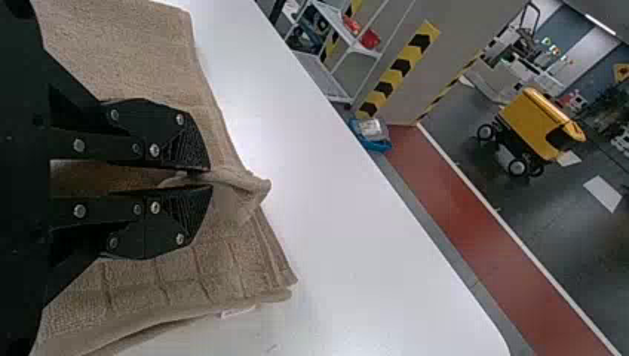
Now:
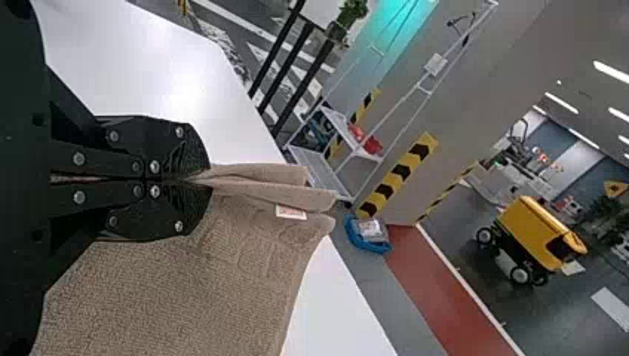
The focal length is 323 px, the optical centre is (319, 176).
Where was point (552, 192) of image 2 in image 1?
[558, 86]
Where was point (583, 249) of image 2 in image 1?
[582, 137]
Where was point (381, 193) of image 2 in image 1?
[381, 91]
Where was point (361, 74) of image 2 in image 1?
out of view
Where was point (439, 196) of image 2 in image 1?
[441, 92]
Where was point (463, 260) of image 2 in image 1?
[463, 156]
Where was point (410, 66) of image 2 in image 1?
out of view
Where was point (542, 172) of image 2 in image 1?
[550, 67]
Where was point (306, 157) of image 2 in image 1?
[301, 62]
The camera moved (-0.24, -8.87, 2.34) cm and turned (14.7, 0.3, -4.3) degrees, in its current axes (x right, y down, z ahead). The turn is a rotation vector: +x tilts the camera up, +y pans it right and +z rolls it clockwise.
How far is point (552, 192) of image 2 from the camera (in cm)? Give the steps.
Match in image 1: (558, 86)
Lens distortion: small
With the camera's turn undone = (558, 86) rotated by (-14.7, -0.3, 4.3) degrees = (551, 188)
Shift in y = 188 - 192 = -4 px, too small to triangulate
Depth ≈ 769.7 cm
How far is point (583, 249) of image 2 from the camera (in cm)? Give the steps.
Match in image 1: (582, 137)
Lens distortion: small
With the camera's turn undone = (582, 137) rotated by (-14.7, -0.3, 4.3) degrees = (581, 240)
Shift in y = 240 - 249 = -9 px, too small to triangulate
Depth ≈ 321.1 cm
